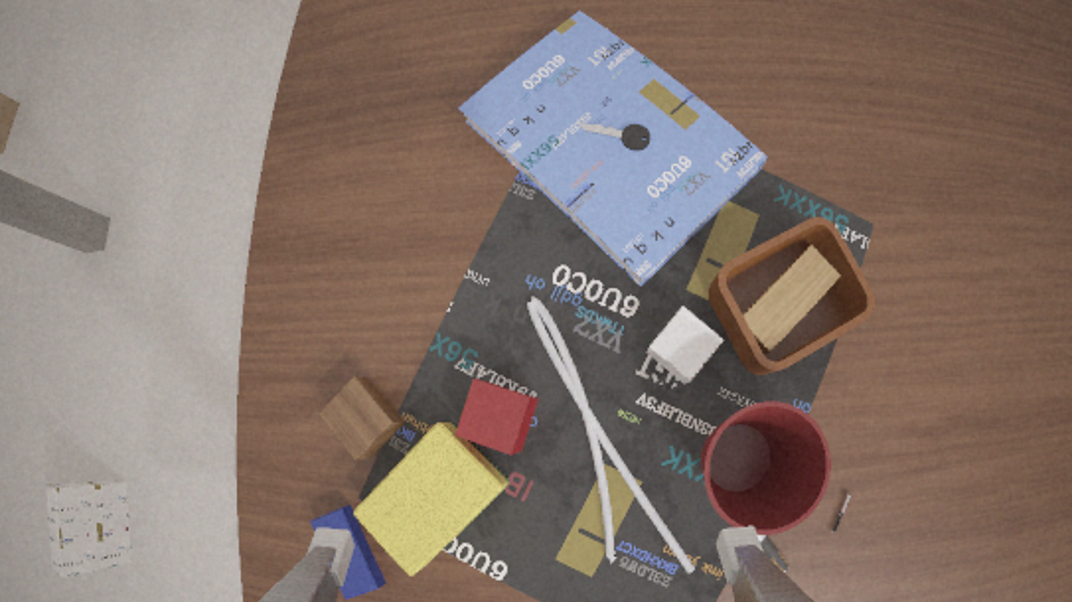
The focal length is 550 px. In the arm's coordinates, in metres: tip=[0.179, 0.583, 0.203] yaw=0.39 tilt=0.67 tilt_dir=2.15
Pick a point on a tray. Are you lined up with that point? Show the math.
Tray: pixel (765, 271)
Spot straight below the gripper: (588, 460)
Offset right in the image ≈ 0.139 m
Offset up in the image ≈ 0.140 m
Image right, in the arm's axes = (cos(yaw), sin(yaw)) = (cos(0.39), sin(0.39)) = (0.925, 0.380)
Image up, in the arm's axes = (-sin(yaw), cos(yaw)) = (-0.380, 0.925)
Move = offset right * image right + offset up * image up = 0.139 * (0.925, 0.380) + 0.140 * (-0.380, 0.925) = (0.075, 0.182) m
Goal = tip + move = (0.179, 0.583) + (0.075, 0.182) = (0.254, 0.765) m
Distance to move = sqrt(0.075^2 + 0.182^2) = 0.197 m
Lined up (within 0.02 m)? 0.197 >= 0.02, so no
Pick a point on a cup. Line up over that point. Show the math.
Cup: pixel (766, 466)
Spot straight below the gripper: (588, 460)
Offset right in the image ≈ 0.133 m
Offset up in the image ≈ -0.008 m
Image right, in the arm's axes = (cos(yaw), sin(yaw)) = (cos(0.39), sin(0.39)) = (0.925, 0.380)
Image up, in the arm's axes = (-sin(yaw), cos(yaw)) = (-0.380, 0.925)
Move = offset right * image right + offset up * image up = 0.133 * (0.925, 0.380) + (-0.008) * (-0.380, 0.925) = (0.126, 0.043) m
Goal = tip + move = (0.179, 0.583) + (0.126, 0.043) = (0.305, 0.626) m
Distance to move = sqrt(0.126^2 + 0.043^2) = 0.133 m
Already lined up (within 0.02 m)? 0.133 >= 0.02, so no
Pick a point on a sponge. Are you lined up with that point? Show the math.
Sponge: pixel (431, 496)
Spot straight below the gripper: (588, 460)
Offset right in the image ≈ -0.111 m
Offset up in the image ≈ -0.026 m
Image right, in the arm's axes = (cos(yaw), sin(yaw)) = (cos(0.39), sin(0.39)) = (0.925, 0.380)
Image up, in the arm's axes = (-sin(yaw), cos(yaw)) = (-0.380, 0.925)
Move = offset right * image right + offset up * image up = -0.111 * (0.925, 0.380) + (-0.026) * (-0.380, 0.925) = (-0.093, -0.066) m
Goal = tip + move = (0.179, 0.583) + (-0.093, -0.066) = (0.086, 0.517) m
Distance to move = sqrt((-0.093)^2 + (-0.066)^2) = 0.114 m
Lined up (within 0.02 m)? 0.114 >= 0.02, so no
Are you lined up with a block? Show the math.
Block: pixel (496, 417)
Spot straight below the gripper: (588, 460)
Offset right in the image ≈ -0.061 m
Offset up in the image ≈ 0.033 m
Image right, in the arm's axes = (cos(yaw), sin(yaw)) = (cos(0.39), sin(0.39)) = (0.925, 0.380)
Image up, in the arm's axes = (-sin(yaw), cos(yaw)) = (-0.380, 0.925)
Move = offset right * image right + offset up * image up = -0.061 * (0.925, 0.380) + 0.033 * (-0.380, 0.925) = (-0.069, 0.007) m
Goal = tip + move = (0.179, 0.583) + (-0.069, 0.007) = (0.110, 0.590) m
Distance to move = sqrt((-0.069)^2 + 0.007^2) = 0.069 m
Lined up (within 0.02 m)? 0.069 >= 0.02, so no
